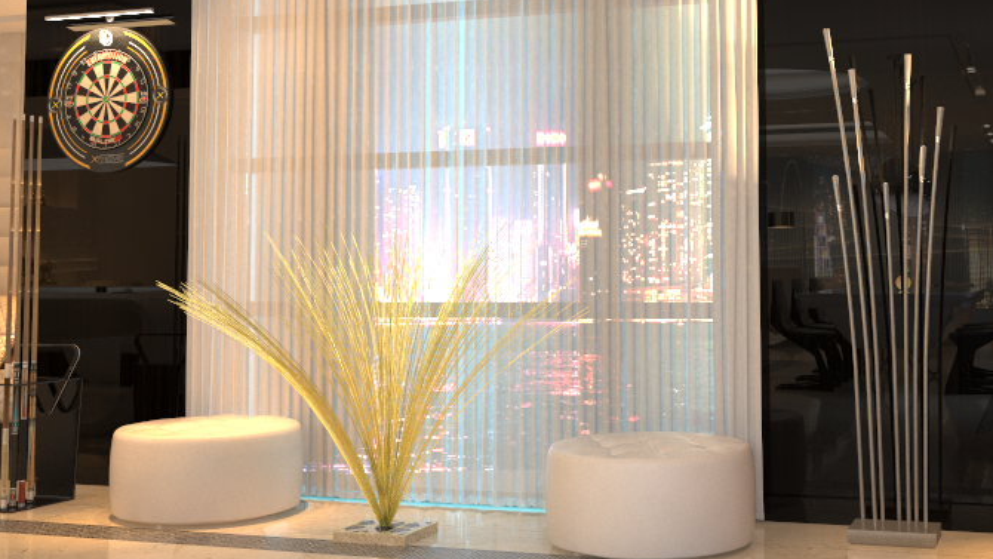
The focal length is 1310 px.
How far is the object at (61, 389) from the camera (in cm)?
552.3
